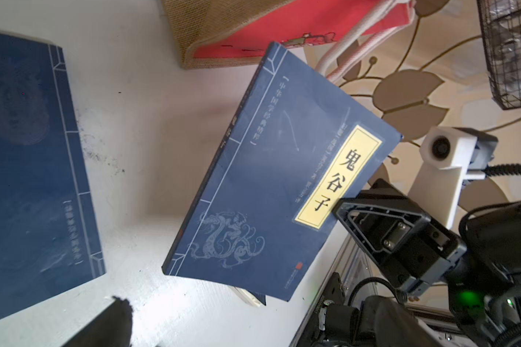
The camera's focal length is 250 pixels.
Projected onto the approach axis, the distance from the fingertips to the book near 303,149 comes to 5.1 in.
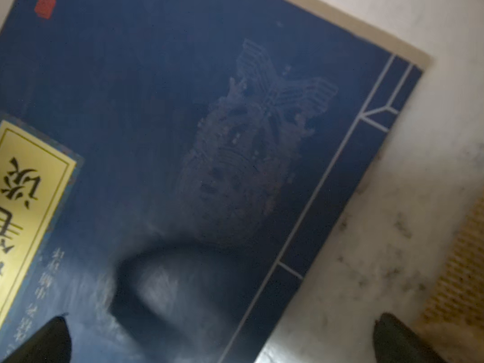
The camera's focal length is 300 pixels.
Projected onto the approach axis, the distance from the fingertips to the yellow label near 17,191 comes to 1.3 in.
